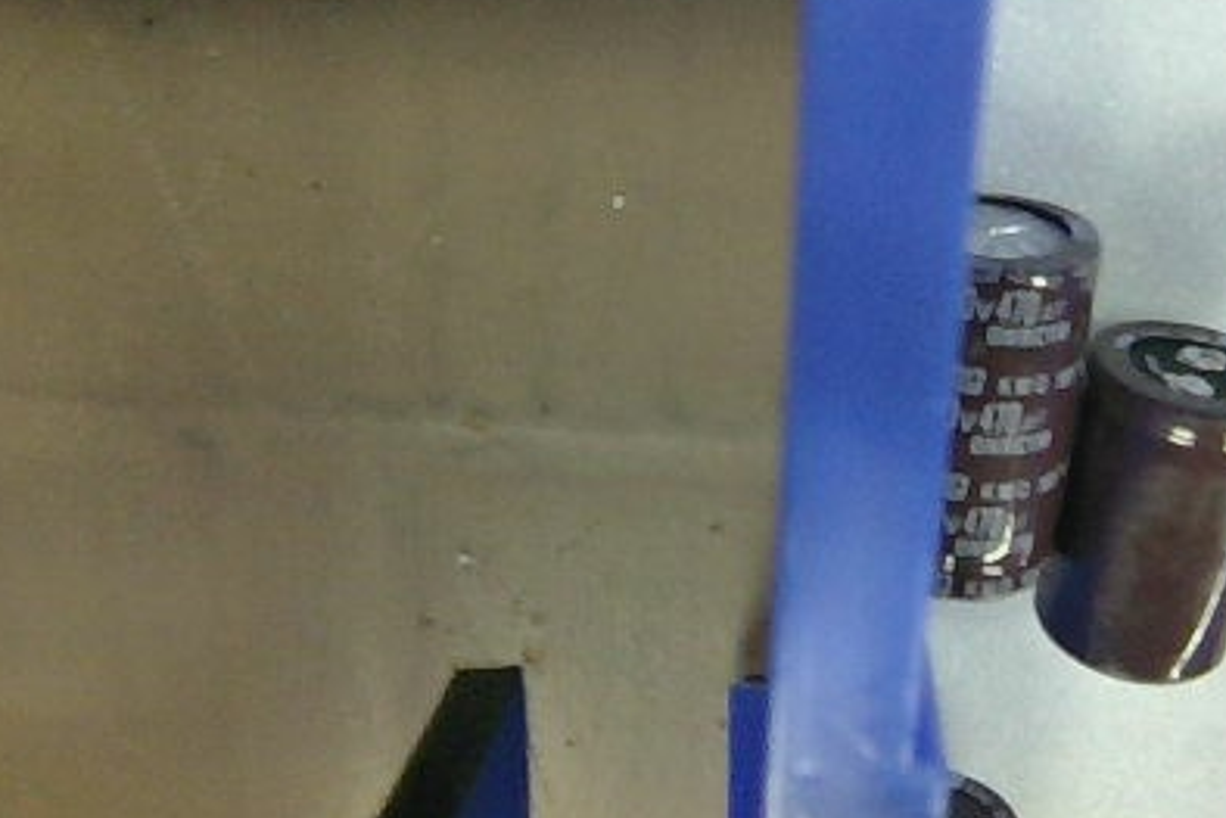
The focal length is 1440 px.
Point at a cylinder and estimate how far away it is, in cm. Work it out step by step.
Position in the image: (1165, 502)
Edges: (1118, 679), (1205, 332)
Size in the image = sqrt((1205 - 1118)^2 + (679 - 332)^2) = 358 px
Physical size: about 5.7 cm
Distance from the camera = focal length * physical size / size in the image = 1440 * 5.7 / 358 = 22.9 cm
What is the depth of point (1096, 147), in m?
0.226
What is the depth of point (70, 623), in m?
0.261
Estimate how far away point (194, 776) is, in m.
0.275
